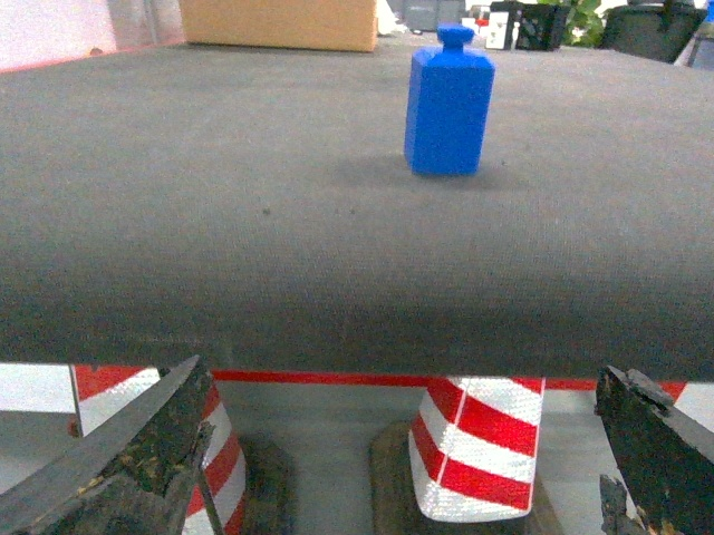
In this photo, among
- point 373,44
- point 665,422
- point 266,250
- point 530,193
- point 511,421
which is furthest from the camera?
point 373,44

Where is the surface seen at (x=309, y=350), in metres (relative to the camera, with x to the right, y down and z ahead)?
(-0.030, 0.036, 0.228)

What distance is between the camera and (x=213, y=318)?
0.219m

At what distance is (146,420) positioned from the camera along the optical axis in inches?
3.08

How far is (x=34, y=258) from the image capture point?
0.219 meters

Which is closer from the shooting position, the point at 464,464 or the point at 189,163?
the point at 189,163

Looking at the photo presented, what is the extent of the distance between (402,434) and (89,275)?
37.05 inches

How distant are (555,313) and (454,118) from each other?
14.0cm

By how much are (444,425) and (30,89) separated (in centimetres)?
71.9

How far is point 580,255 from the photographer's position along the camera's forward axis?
22.8 cm

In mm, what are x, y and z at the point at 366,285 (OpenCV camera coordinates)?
(-1, 4, 218)

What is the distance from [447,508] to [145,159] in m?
0.740

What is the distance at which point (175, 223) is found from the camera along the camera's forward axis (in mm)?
235

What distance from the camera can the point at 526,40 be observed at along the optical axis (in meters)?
1.421

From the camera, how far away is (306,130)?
0.396m

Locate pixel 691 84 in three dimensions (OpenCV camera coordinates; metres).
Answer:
(0.559, -0.338, 0.779)

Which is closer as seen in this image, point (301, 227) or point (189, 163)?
point (301, 227)

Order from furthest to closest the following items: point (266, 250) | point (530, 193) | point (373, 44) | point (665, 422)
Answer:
point (373, 44) → point (530, 193) → point (266, 250) → point (665, 422)

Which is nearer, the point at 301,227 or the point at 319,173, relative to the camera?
the point at 301,227

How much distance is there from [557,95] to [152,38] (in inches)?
38.31

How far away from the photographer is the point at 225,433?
0.737 meters

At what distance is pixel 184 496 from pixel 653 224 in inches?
10.51

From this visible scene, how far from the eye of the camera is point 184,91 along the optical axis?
0.536 meters
